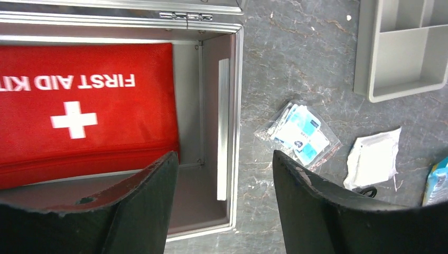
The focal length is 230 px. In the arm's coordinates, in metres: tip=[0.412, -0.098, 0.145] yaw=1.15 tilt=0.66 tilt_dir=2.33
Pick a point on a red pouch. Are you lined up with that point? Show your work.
Red pouch: pixel (89, 120)
Going straight down, the gripper lands at: (214, 142)
Error right in the picture ≈ -0.104 m
Error up in the picture ≈ 0.005 m
Picture right, in the arm's axes = (cos(yaw), sin(yaw)) = (cos(1.15), sin(1.15)) = (0.408, 0.913)
Picture up, in the arm's axes = (-sin(yaw), cos(yaw)) = (-0.913, 0.408)
Move = error right × picture right + error up × picture up = -0.104 × (0.408, 0.913) + 0.005 × (-0.913, 0.408) = (-0.047, -0.093) m
Goal = tip + move = (0.412, -0.098) + (-0.047, -0.093) = (0.365, -0.191) m
Length of the move = √((-0.047)² + (-0.093)²) = 0.104 m
Lined up (within 0.02 m)? 0.104 ≥ 0.02, so no
